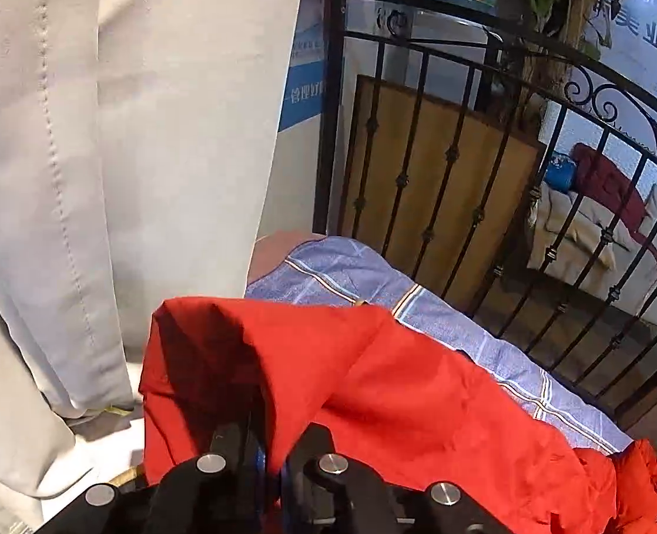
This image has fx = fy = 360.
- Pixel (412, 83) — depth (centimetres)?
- From the lens, pixel (412, 83) is about 87.1 cm away.
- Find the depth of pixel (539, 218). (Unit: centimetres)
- The camera is separated from pixel (539, 218) by 124.9 cm.
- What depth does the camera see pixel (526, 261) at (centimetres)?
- Measured from the camera, pixel (526, 261) is 132.7 cm away.
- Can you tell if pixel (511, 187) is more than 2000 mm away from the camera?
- no
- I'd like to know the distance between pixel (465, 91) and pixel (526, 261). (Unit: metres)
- Taking depth into account, pixel (465, 91) and pixel (526, 261) are 0.805 m apart.
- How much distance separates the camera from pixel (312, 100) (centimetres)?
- Pixel (312, 100) has a depth from the camera of 96.4 cm.
